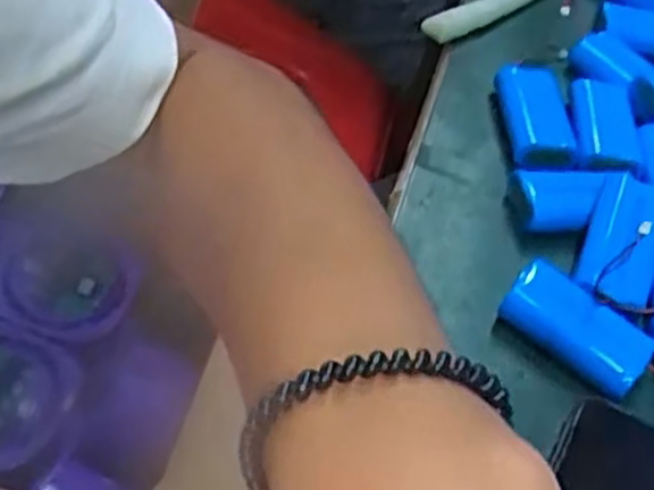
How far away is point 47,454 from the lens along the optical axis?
0.85 meters

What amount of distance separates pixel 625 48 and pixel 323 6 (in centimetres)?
49.1

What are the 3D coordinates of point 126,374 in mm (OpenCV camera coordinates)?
(-208, 135, 929)

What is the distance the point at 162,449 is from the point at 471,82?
1.778 feet

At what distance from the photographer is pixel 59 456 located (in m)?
0.86

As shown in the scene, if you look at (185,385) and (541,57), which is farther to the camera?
(185,385)

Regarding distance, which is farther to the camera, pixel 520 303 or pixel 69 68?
pixel 520 303

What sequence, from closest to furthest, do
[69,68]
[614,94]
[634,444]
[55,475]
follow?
[69,68]
[634,444]
[614,94]
[55,475]

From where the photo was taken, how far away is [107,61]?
0.941 ft

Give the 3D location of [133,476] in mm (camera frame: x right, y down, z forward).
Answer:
(-187, 224, 866)

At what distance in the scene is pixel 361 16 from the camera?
946mm

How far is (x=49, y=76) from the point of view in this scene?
277 millimetres

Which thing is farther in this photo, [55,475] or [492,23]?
[55,475]

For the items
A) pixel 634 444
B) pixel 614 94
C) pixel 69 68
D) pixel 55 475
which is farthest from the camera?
pixel 55 475

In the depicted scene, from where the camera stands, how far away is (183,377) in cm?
94.4

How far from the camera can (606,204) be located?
433 millimetres

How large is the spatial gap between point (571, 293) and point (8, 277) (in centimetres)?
65.8

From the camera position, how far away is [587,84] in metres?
0.51

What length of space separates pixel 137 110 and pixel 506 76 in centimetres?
26.4

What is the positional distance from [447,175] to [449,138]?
0.092ft

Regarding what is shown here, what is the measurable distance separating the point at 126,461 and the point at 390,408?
0.75 meters

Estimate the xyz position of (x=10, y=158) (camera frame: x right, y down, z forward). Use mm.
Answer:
(-105, -29, 299)

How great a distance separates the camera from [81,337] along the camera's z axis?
929mm
